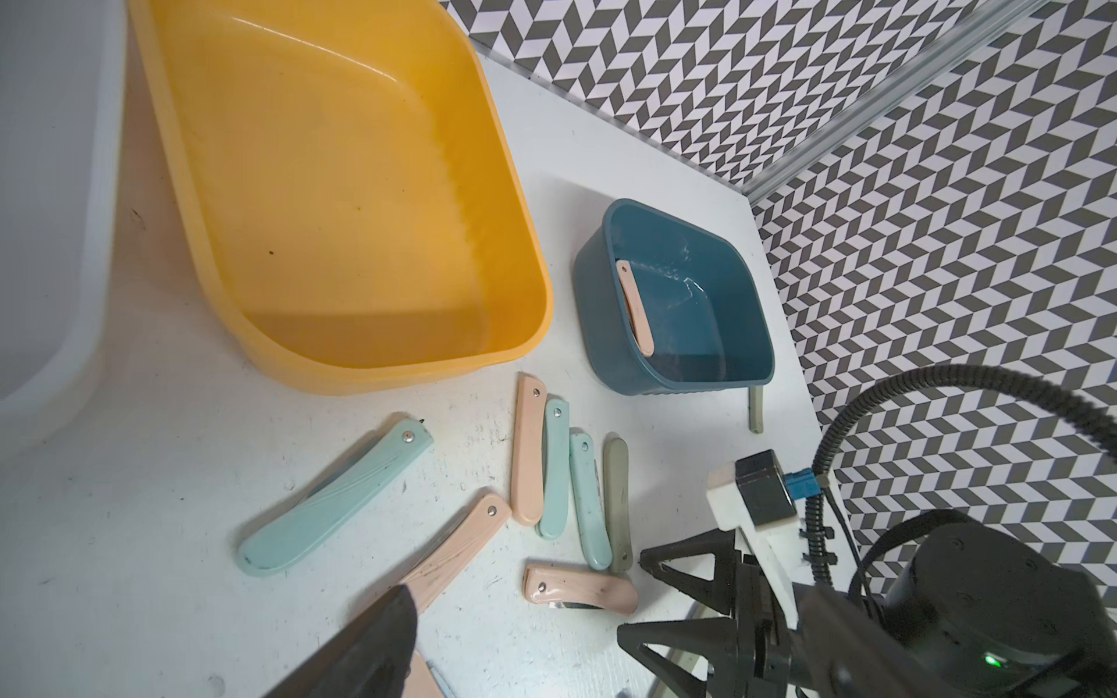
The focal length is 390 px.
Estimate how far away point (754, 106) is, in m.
0.569
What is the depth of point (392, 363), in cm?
24.1
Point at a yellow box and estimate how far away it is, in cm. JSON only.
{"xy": [366, 253], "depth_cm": 25.0}
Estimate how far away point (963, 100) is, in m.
0.548
